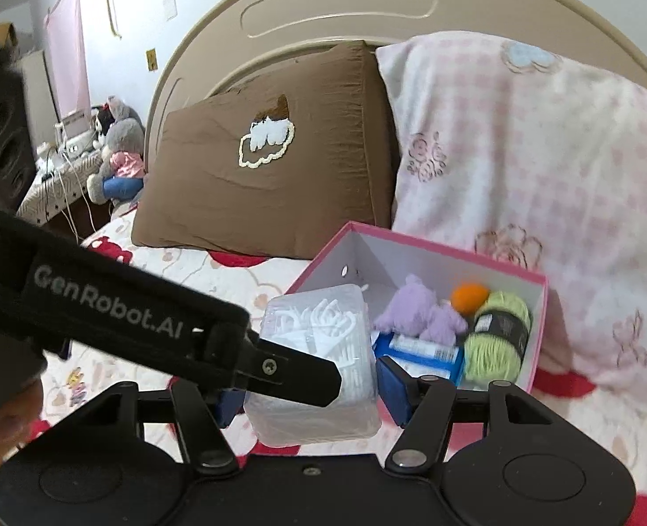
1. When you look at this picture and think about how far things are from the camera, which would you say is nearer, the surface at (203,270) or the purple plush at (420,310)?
the purple plush at (420,310)
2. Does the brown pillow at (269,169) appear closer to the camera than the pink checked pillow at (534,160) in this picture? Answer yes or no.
no
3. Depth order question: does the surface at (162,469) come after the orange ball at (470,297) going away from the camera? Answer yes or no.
no
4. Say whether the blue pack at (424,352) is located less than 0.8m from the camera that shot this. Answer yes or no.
yes
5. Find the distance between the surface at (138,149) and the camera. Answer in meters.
about 1.10m
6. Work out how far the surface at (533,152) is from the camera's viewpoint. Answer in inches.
about 12in
